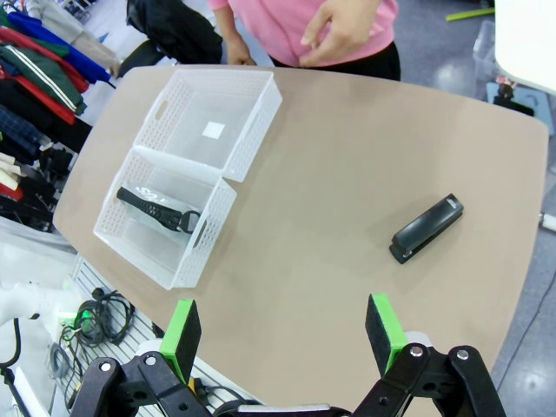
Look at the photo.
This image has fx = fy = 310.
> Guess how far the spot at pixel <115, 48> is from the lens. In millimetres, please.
2952
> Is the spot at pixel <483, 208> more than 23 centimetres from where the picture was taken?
Yes
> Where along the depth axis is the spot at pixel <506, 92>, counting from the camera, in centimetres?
84.5
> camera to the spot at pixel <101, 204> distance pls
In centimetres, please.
76.2
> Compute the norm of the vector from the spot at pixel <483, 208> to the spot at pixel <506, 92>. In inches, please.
31.2
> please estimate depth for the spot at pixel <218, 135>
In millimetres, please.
646
